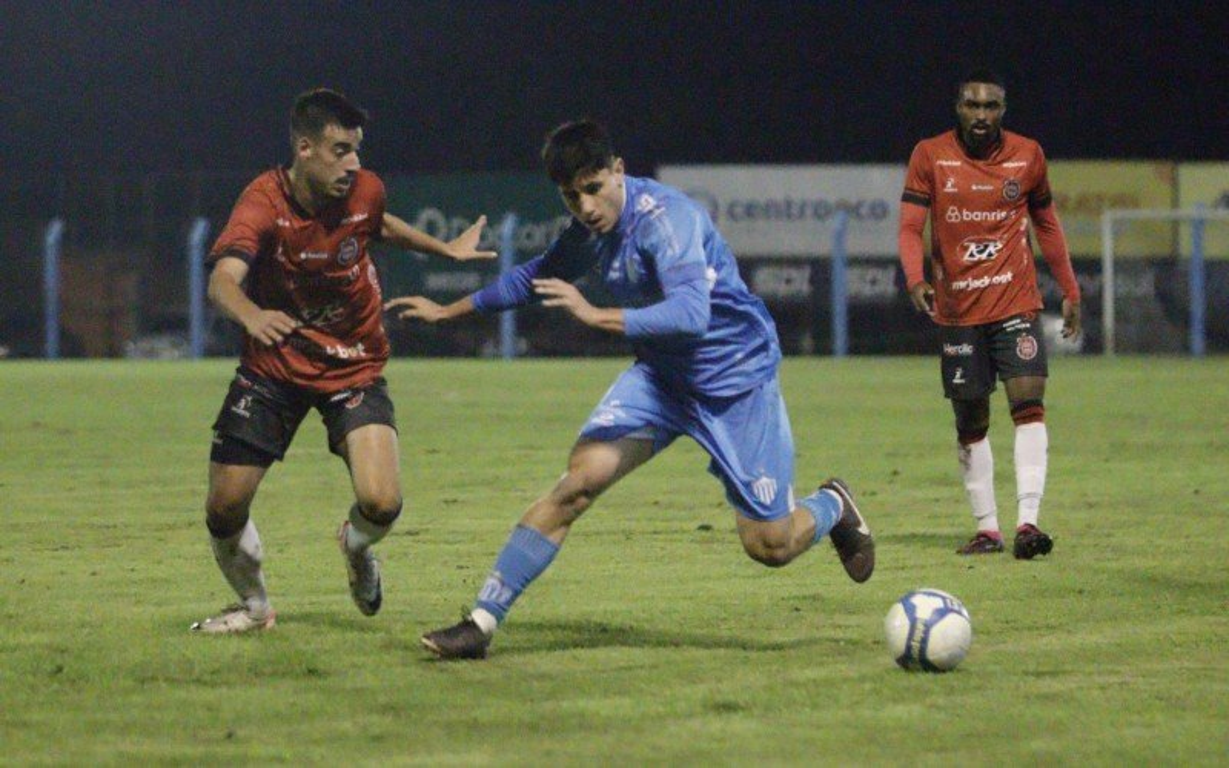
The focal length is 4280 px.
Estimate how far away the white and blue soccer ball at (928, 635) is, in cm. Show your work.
Edges: (883, 630), (972, 630)
Real size: about 27.6 cm
Apparent size = 972 - 883 = 89 px
Depth = focal length * real size / apparent size = 4280 * 27.6 / 89 = 1327.3 cm
